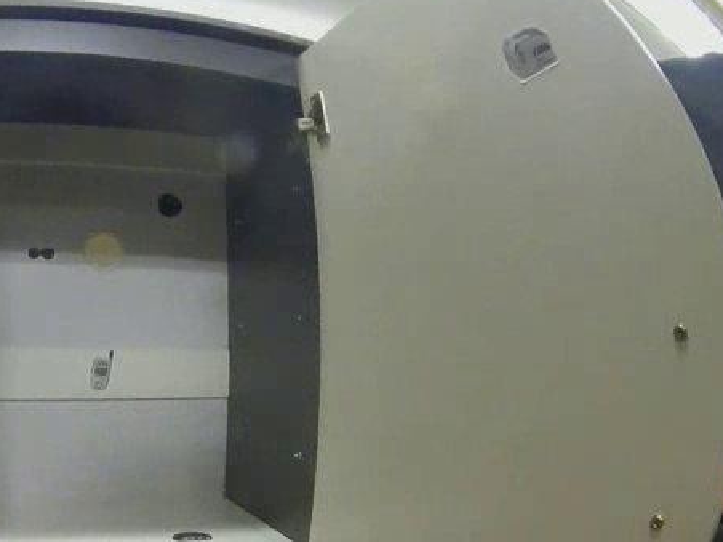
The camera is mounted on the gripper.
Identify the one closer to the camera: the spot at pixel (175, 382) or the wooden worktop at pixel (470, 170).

I can't tell, because I don't see any wooden worktop.

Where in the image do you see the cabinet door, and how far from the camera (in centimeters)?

(519, 328), 33.0 cm

